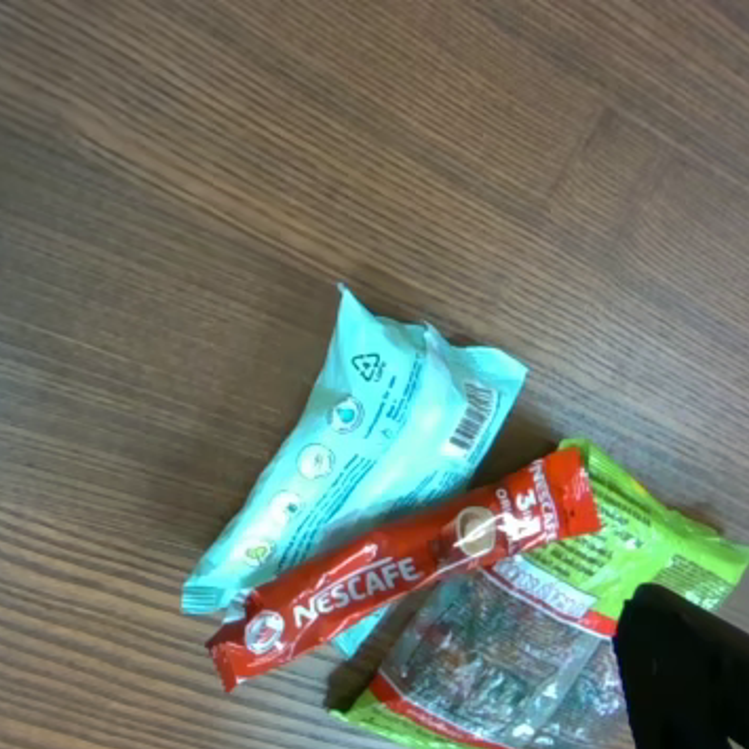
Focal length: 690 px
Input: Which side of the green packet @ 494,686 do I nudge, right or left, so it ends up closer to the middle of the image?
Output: right
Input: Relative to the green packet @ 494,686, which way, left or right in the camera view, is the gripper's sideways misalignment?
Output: left
